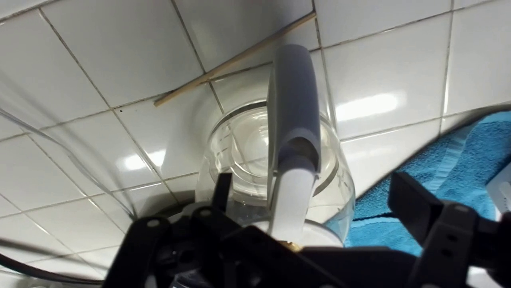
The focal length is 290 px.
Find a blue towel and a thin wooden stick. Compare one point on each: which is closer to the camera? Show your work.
Blue towel: pixel (458, 163), depth ≈ 33.9 cm
Thin wooden stick: pixel (189, 86), depth ≈ 29.2 cm
Depths: 29.2 < 33.9
Closer to the camera: thin wooden stick
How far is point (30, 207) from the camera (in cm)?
42.0
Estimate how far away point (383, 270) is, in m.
0.087
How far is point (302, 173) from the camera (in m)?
0.163
